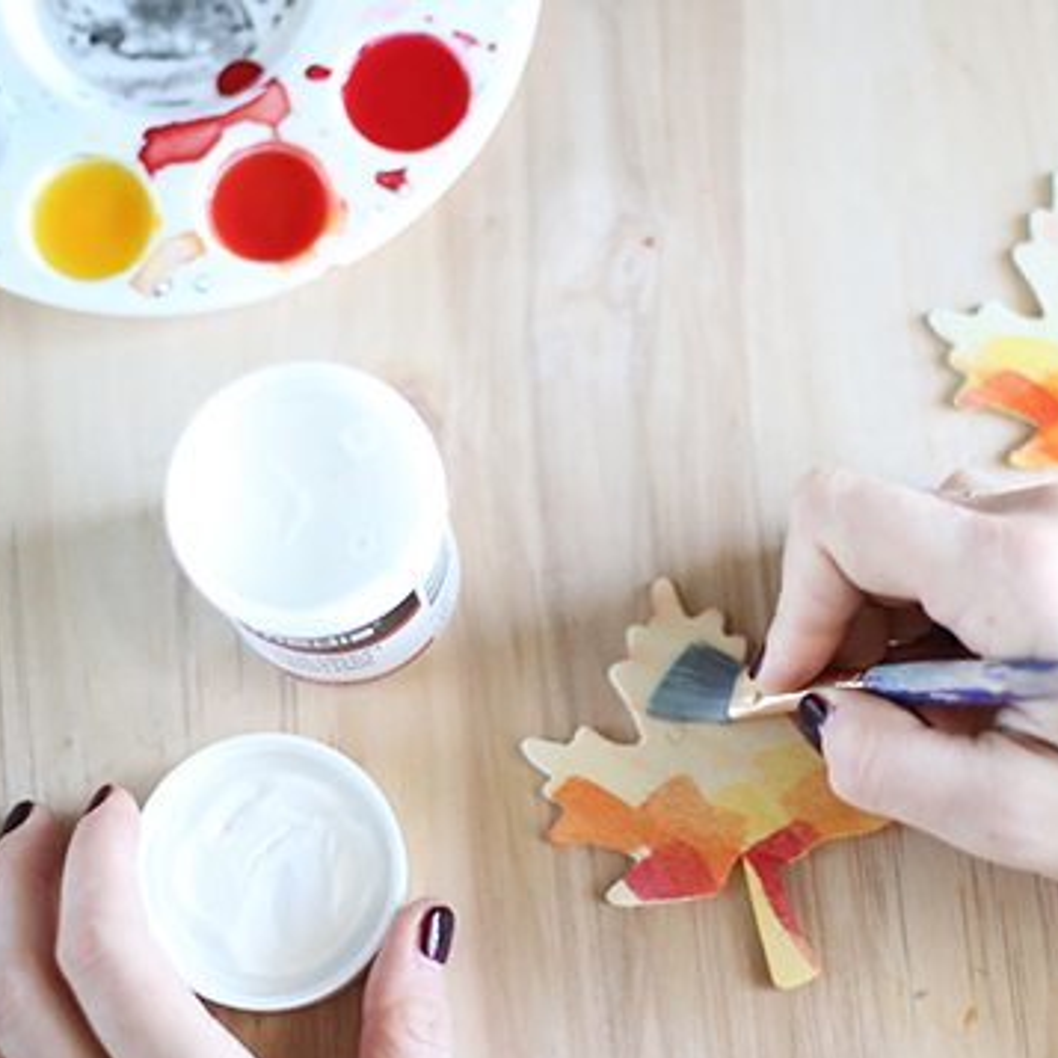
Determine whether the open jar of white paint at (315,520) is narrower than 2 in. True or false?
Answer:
false
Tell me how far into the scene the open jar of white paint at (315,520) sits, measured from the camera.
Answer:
about 23.5 in
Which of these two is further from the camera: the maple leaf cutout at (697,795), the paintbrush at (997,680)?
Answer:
the maple leaf cutout
